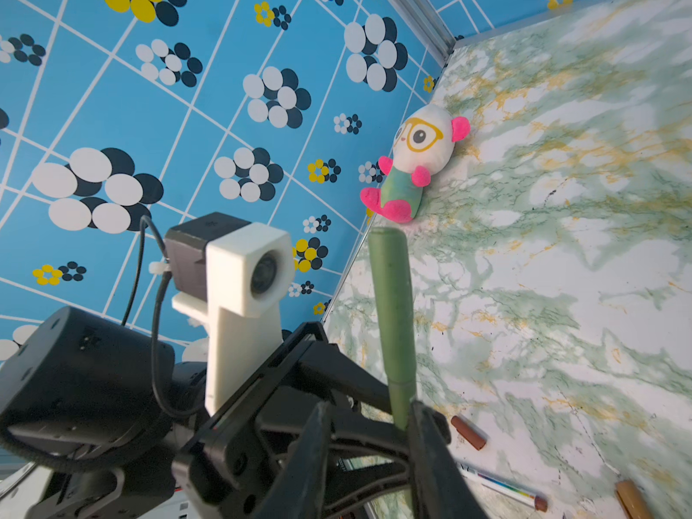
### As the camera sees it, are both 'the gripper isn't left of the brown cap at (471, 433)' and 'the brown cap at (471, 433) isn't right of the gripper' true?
no

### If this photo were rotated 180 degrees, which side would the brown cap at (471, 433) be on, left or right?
left

